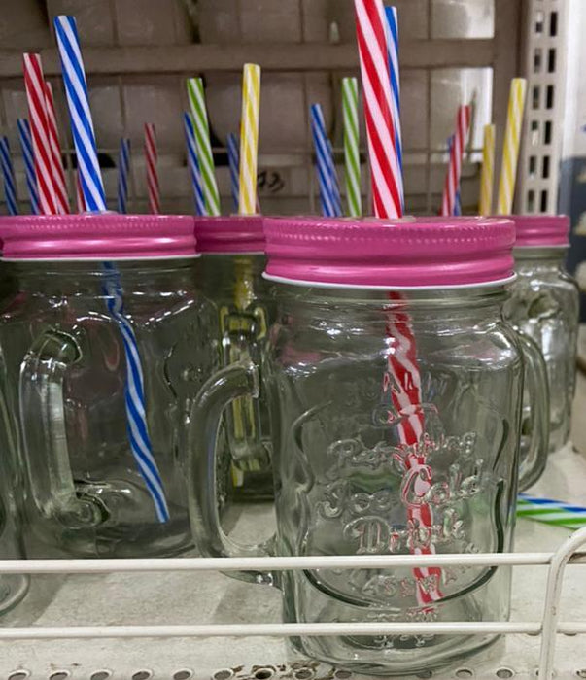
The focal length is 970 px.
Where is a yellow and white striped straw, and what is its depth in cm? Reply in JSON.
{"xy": [250, 138], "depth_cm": 38.5}
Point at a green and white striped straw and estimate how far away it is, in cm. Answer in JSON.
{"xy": [352, 146], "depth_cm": 44.3}
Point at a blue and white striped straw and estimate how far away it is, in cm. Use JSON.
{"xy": [112, 272], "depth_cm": 36.9}
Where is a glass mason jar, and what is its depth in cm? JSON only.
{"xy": [388, 427], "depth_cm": 33.4}
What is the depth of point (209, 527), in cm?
33.8
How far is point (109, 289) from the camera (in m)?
0.373
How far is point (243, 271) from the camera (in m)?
0.423
